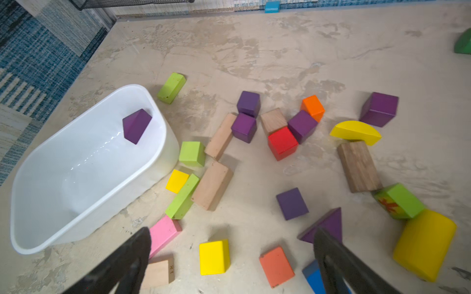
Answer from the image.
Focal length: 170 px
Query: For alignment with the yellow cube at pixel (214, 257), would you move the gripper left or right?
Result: left
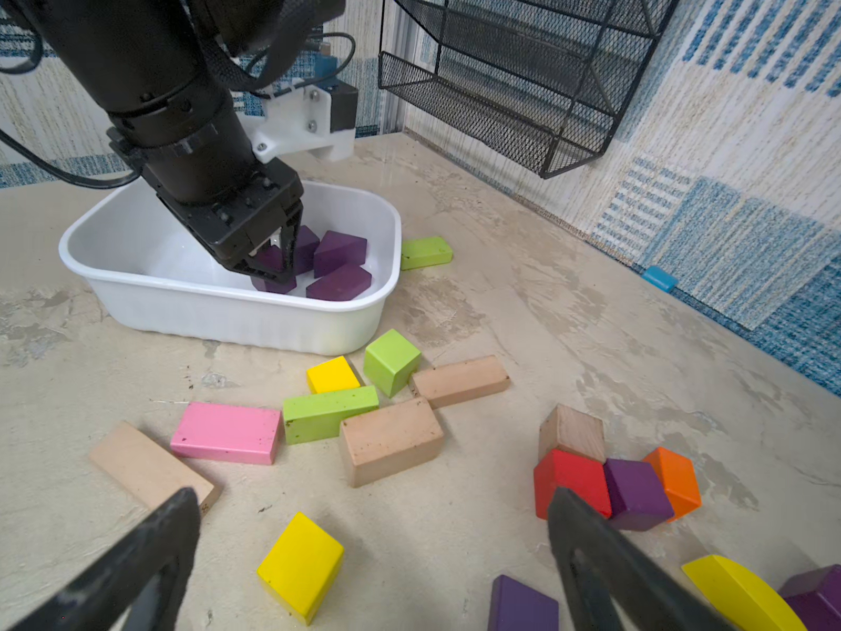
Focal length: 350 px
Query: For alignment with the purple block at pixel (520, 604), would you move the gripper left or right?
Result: right
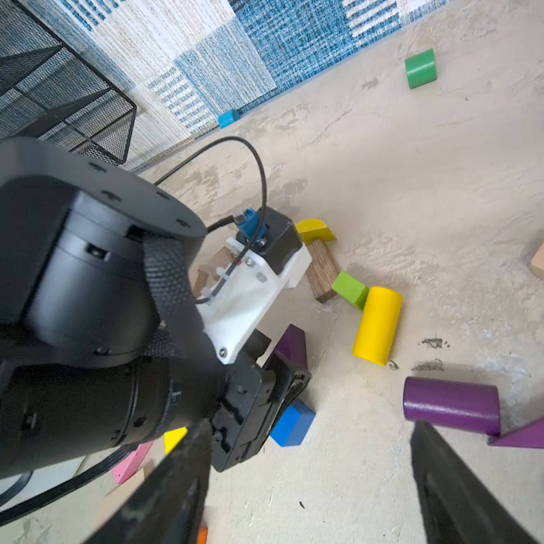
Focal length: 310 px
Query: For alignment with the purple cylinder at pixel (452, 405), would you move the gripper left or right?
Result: right
